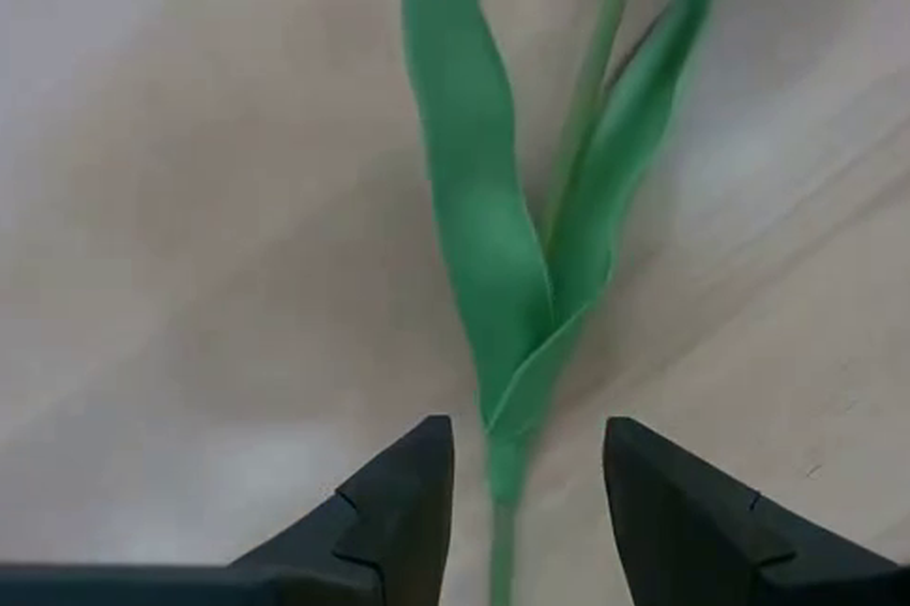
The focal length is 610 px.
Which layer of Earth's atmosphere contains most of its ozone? The stratosphere
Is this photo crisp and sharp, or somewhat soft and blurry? Somewhat soft and blurry
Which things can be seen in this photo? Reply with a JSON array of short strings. ["green stem", "long green leaves", "dark gripper jaws", "pale brownish surface"]
Are the gripper and the leaves at [522, 244] aligned to within 0.6 in? Answer in JSON. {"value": false}
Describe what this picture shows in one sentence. A green plant stem with long leaves lies on a pale brownish surface between the two dark jaws of a gripper.
Along the direction of approach, how far does the leaves at [522, 244] lie ahead of the tips in inches? Answer in JSON. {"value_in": 0.9}
